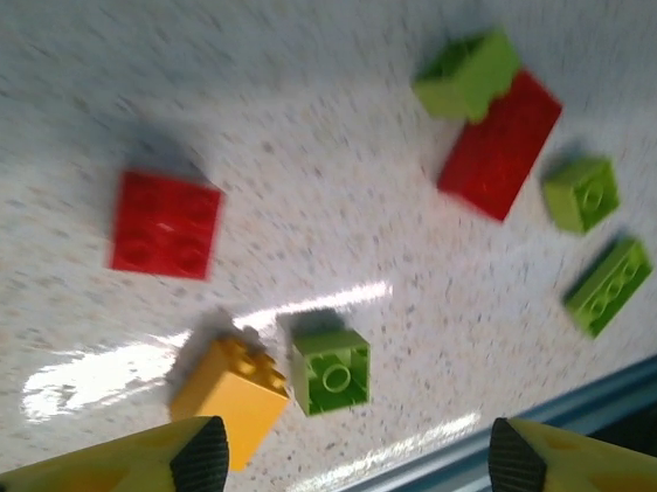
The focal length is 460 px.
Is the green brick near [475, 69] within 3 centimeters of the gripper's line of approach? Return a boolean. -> False
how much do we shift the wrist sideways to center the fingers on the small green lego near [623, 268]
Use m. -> Best guess: 0.166 meters to the right.
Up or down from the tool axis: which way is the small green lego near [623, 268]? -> To aim directly at the small green lego near [623, 268], the end effector must shift, in its own frame, down.
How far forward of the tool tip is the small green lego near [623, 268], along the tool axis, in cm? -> The small green lego near [623, 268] is 19.1 centimeters ahead.
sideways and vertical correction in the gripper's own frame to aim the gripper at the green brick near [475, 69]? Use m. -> In the tool frame, pointing the fingers straight at the green brick near [475, 69] calls for a shift of 0.046 meters to the right and 0.063 meters up.
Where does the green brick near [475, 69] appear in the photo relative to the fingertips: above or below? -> The green brick near [475, 69] appears above the fingertips in the photo.
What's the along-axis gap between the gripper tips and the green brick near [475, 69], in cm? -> Still 13.3 centimeters.
